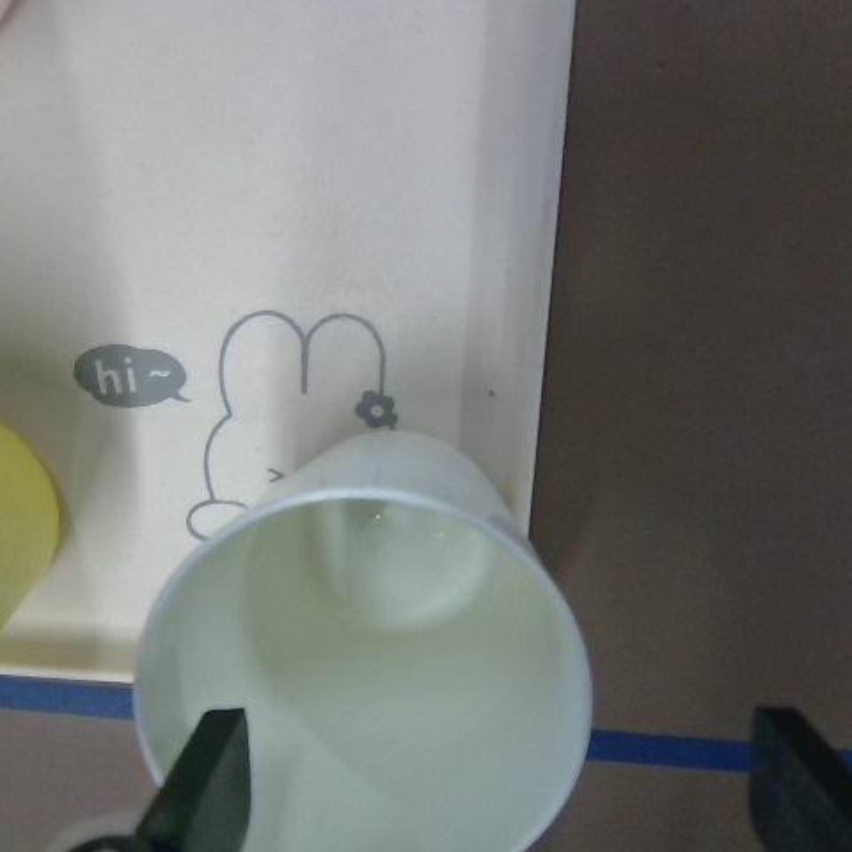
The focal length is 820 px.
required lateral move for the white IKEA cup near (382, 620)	Left
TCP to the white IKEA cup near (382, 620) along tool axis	2.6 in
